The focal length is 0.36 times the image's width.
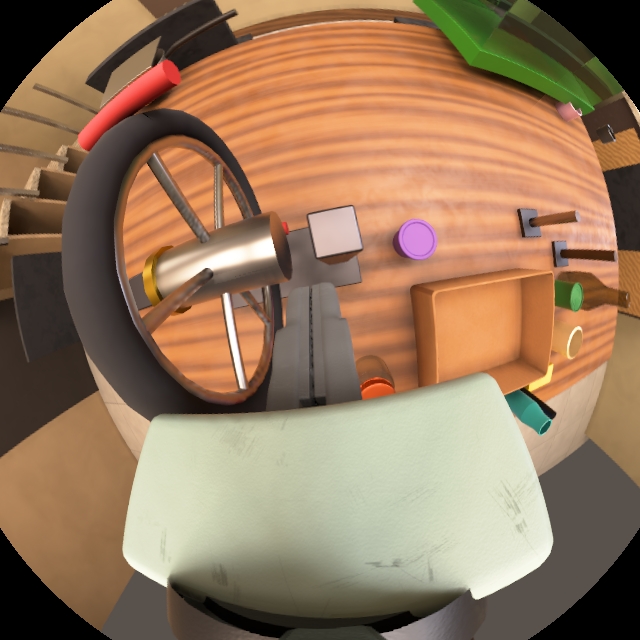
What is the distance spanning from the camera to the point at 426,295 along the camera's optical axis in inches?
11.32

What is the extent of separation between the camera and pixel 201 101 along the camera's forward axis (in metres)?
0.298

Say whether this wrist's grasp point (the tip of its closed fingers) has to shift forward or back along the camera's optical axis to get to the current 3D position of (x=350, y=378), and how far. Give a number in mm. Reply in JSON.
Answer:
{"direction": "back", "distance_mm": 68}

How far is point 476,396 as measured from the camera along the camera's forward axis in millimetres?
35

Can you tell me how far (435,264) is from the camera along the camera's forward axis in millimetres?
352

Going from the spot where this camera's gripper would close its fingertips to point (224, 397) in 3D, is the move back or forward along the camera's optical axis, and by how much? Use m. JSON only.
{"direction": "back", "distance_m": 0.018}

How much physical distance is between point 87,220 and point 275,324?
0.196m

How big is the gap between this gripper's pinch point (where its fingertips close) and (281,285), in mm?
225

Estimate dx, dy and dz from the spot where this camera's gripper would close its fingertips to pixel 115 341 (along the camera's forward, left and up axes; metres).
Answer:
(-0.082, 0.058, -0.033)

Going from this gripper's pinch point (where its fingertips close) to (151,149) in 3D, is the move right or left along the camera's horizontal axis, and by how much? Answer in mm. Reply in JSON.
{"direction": "left", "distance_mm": 77}

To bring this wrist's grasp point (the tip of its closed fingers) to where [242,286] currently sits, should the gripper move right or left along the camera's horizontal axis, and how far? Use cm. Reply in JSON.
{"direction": "left", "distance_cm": 4.5}

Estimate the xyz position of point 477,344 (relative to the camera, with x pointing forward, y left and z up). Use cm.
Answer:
(37.2, -30.5, -4.7)

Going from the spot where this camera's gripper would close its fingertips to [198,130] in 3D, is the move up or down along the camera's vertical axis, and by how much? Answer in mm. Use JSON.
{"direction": "up", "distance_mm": 100}

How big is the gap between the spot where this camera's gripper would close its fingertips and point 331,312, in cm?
5.0

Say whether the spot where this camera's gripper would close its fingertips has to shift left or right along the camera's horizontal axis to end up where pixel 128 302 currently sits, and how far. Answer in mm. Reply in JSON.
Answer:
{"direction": "left", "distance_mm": 64}

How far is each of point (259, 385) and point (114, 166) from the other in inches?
6.30

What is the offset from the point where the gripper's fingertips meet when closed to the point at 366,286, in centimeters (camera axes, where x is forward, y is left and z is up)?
(23.8, -8.0, 2.8)

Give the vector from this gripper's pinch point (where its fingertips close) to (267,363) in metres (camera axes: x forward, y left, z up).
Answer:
(0.058, 0.041, -0.064)

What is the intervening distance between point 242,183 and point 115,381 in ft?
0.658

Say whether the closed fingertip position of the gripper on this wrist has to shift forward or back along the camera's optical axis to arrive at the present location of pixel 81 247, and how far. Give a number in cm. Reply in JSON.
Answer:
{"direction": "back", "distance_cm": 9.4}
